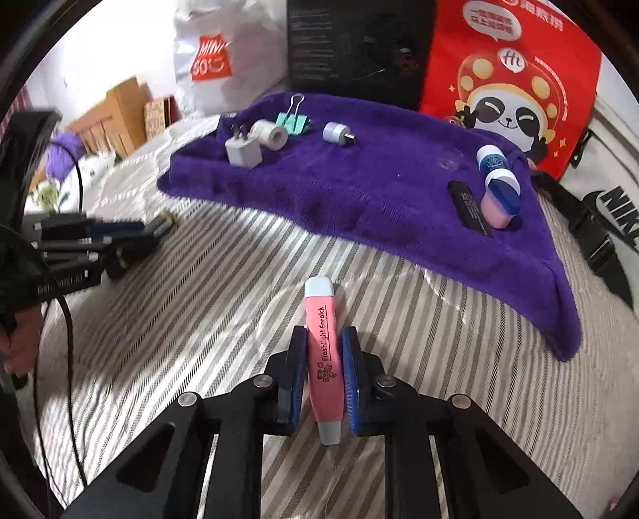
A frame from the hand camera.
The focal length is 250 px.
### Depth of point [164, 198] minus depth of point [235, 251]? Measure in metres.
roughly 0.042m

### Work out how far point [387, 99] is from the camera's viewpoint. Measure in metres.
roughly 0.279m

### Point [284, 260] nearer to the lens than point [175, 202]?
yes

### How far away from the viewer does point [259, 332] sit? Measure in metres.
roughly 0.130m

### Please give distance of point [235, 251] from point [259, 332]. Measure in metres.
roughly 0.064m

### How far is point [271, 322] from where the picture was taken? Measure in metres.
roughly 0.134m

### I'm wondering how far point [284, 260] is from point [164, 198]. Measure in metres.
roughly 0.161m

### Determine the distance from point [175, 202] to point [271, 322]. Measure in metres.
roughly 0.163m

